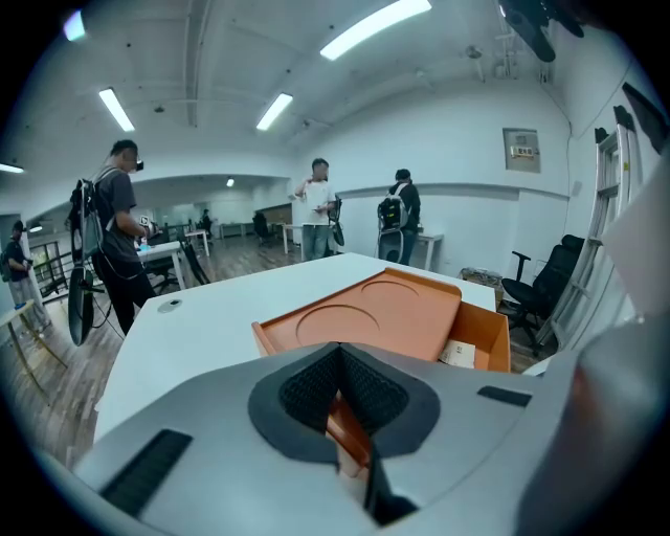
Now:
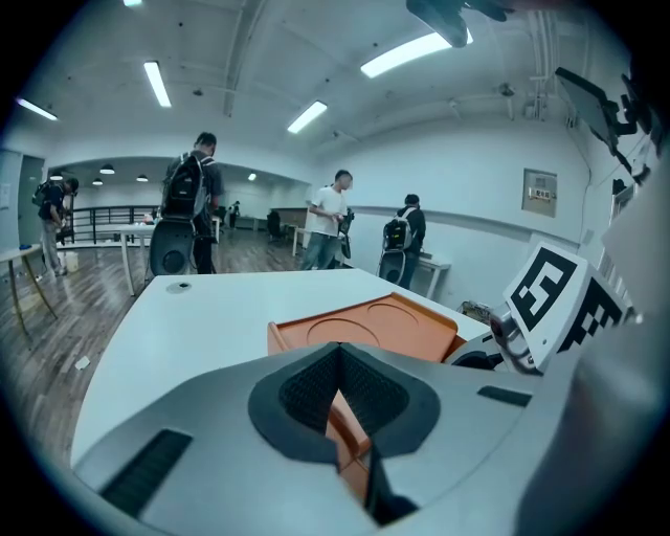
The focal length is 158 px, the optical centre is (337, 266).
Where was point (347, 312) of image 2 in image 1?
[339, 296]
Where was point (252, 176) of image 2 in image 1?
[230, 181]
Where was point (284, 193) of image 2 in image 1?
[265, 192]
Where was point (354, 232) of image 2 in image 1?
[344, 219]
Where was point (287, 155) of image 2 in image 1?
[261, 154]
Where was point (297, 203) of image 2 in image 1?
[280, 200]
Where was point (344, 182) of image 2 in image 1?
[320, 171]
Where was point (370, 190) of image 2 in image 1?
[350, 173]
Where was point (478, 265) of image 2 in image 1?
[471, 231]
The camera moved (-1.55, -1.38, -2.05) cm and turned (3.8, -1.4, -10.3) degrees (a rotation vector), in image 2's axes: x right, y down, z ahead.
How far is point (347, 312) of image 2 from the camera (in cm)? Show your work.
Match in image 1: (339, 296)
Lens distortion: small
With the camera's turn undone = (339, 296) rotated by (-3.8, 1.4, 10.3) degrees = (336, 307)
Shift in x = 336 - 347 = -11 px
Pixels from centre = 336 - 337 = -1 px
Depth = (focal length * move right - pixels from centre * move ahead) / shift = (158 * (-1.55) - (-1) * (-2.05)) / (-11) = (-244.9 - 2.05) / (-11) = -246.95 / (-11) = 22.4 cm
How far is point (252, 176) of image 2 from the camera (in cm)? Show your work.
Match in image 1: (230, 181)
Lens distortion: too large to triangulate
Depth: about 459.4 cm
